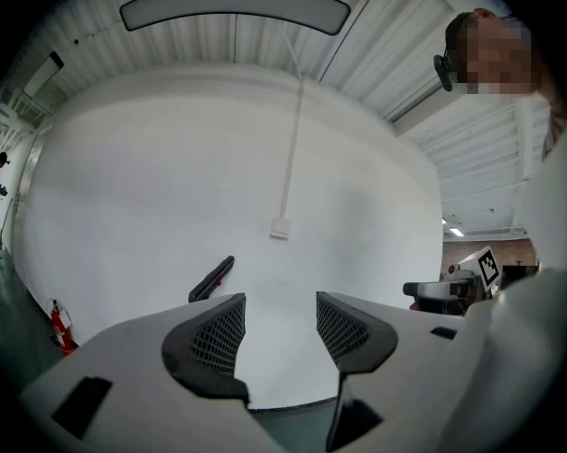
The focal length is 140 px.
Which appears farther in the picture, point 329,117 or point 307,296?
point 329,117

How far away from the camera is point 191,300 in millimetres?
342

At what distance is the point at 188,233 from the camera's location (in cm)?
55.2

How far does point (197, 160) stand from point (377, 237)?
1116mm

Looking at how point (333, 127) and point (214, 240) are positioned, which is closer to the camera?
point (214, 240)

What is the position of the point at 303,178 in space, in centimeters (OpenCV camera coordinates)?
(10.4, -25.1, 70.0)

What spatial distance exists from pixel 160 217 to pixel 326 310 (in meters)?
0.750

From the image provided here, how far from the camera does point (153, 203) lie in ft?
1.693

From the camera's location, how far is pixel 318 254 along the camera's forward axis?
0.687 meters

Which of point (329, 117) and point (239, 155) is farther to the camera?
point (329, 117)

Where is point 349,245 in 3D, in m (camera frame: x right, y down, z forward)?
(0.369, 0.109, 0.735)

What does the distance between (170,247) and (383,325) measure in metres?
0.737

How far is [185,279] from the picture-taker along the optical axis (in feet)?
1.741

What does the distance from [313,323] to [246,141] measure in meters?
1.028

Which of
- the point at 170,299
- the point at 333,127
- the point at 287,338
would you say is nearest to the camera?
the point at 170,299

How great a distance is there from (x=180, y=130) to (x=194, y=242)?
0.621 m

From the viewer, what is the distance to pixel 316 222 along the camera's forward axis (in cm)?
69.7

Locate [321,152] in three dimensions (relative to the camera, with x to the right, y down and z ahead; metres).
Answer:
(0.225, -0.432, 0.742)

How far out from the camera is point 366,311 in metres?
0.072

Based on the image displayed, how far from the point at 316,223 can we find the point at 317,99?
0.923m

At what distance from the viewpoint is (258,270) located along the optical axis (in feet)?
2.010

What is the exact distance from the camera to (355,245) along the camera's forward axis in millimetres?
744

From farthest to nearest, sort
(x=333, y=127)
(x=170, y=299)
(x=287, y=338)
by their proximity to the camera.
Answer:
1. (x=333, y=127)
2. (x=287, y=338)
3. (x=170, y=299)
